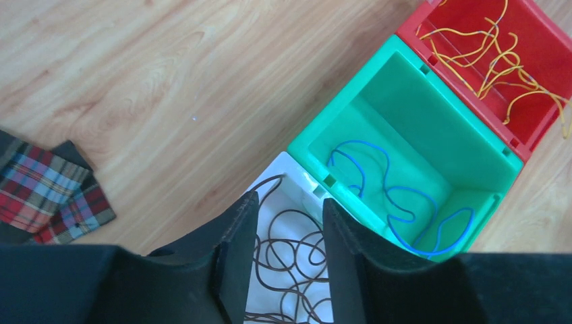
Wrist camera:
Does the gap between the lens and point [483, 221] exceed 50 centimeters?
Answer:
No.
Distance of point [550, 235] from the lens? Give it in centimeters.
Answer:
31.2 centimeters.
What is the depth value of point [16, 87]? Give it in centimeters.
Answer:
23.0 centimeters.
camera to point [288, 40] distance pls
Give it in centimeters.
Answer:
28.0 centimeters.
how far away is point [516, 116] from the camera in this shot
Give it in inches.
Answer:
11.6 inches.
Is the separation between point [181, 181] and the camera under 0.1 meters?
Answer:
No.
